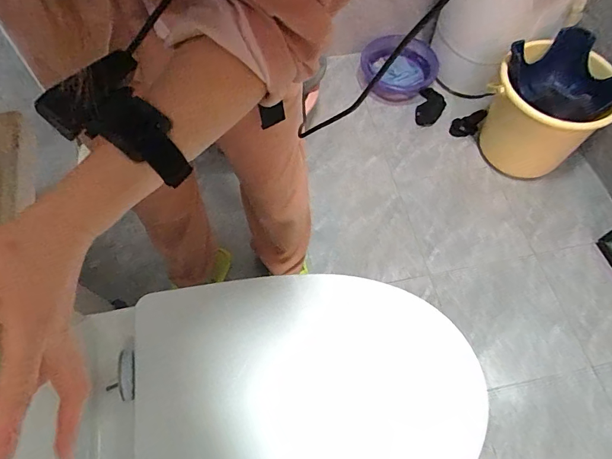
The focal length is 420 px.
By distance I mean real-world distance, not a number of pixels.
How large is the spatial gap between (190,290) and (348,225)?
0.681 meters

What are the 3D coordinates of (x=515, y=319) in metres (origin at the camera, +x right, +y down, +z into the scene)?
(0.548, 0.235, 1.104)

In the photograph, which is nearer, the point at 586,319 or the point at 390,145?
the point at 586,319

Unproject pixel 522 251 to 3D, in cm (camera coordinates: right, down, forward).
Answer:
(62.8, 6.3, 122.2)

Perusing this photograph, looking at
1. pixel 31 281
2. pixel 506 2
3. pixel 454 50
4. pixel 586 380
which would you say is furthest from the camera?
pixel 454 50

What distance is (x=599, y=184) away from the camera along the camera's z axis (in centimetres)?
131.2

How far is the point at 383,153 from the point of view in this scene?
4.445ft

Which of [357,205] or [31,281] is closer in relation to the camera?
[31,281]

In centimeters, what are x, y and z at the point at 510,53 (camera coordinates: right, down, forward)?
(52.8, -45.4, 108.9)

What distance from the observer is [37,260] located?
0.844 feet

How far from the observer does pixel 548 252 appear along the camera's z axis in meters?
1.214

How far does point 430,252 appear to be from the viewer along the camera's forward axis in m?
1.196

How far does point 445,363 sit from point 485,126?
0.964 m

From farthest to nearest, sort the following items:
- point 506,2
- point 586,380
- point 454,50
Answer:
point 454,50 → point 506,2 → point 586,380

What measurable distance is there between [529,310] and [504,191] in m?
0.390

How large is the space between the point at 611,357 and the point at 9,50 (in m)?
1.675

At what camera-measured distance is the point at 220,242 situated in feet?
3.955

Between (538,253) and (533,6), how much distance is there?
2.196ft

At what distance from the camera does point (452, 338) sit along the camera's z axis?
615 mm

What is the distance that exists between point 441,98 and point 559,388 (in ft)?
3.066

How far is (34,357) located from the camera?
0.821 feet

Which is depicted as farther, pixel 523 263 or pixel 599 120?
pixel 523 263

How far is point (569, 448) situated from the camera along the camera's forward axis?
95.1cm
